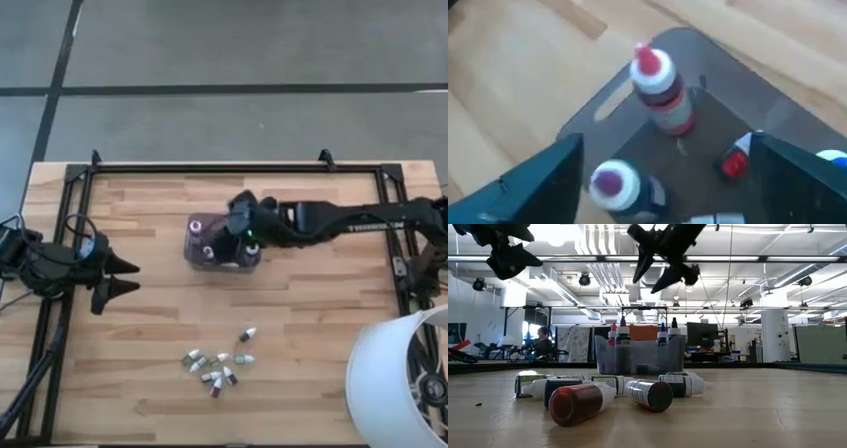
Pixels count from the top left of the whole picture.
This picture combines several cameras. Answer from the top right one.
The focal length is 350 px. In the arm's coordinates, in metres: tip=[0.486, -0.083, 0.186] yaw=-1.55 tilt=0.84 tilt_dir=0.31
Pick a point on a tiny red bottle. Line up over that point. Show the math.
Tiny red bottle: pixel (736, 162)
Going straight down, the gripper lands at: (730, 215)
Offset right in the image ≈ 0.008 m
Offset up in the image ≈ 0.041 m
Image right, in the arm's axes = (cos(yaw), sin(yaw)) = (cos(-1.55), sin(-1.55)) = (0.021, -1.000)
Image up, in the arm's axes = (-sin(yaw), cos(yaw)) = (1.000, 0.021)
Move = offset right × image right + offset up × image up = 0.008 × (0.021, -1.000) + 0.041 × (1.000, 0.021) = (0.041, -0.007) m
Target = tip + move = (0.486, -0.083) + (0.041, -0.007) = (0.527, -0.090) m
Distance to move = √(0.041² + (-0.007)²) = 0.042 m
Lined up before moving (within 0.02 m)? 0.042 ≥ 0.02, so no
